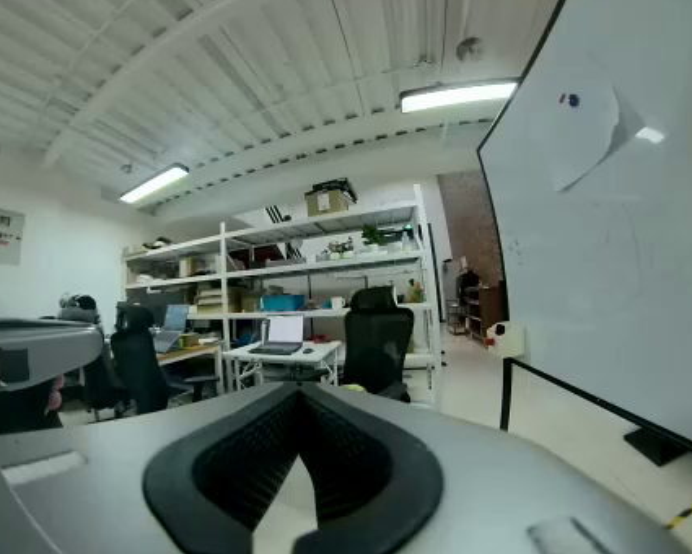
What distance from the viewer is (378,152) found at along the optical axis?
2687mm

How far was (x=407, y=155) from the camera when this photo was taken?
2.62 m

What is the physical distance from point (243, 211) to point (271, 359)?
97.84 inches

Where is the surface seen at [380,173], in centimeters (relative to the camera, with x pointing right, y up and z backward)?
(42.1, 118.5, -272.8)

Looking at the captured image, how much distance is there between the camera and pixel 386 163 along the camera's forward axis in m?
2.68

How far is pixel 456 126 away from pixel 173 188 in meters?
3.77

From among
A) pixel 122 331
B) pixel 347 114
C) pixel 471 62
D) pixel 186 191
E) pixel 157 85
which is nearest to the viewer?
pixel 122 331

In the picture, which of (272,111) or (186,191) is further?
(186,191)

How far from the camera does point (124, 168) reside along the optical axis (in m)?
1.71

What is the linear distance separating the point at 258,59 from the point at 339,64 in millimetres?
630

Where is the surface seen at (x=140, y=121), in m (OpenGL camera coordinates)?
(-1.874, 1.482, -1.547)

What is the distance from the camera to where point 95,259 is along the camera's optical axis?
2296 mm

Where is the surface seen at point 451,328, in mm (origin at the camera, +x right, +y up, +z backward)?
(2752, -1323, -6261)

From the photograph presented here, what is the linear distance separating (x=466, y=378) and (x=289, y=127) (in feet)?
12.33

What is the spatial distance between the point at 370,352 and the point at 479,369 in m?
2.74

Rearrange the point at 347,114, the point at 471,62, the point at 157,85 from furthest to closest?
the point at 347,114 → the point at 471,62 → the point at 157,85

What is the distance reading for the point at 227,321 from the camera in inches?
86.07

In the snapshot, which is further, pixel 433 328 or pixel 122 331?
pixel 433 328

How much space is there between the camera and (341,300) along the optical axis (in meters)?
2.10

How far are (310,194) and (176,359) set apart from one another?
185.1cm

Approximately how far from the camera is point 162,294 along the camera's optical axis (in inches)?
79.61

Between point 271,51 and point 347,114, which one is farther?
point 347,114

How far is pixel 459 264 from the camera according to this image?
623.7 cm
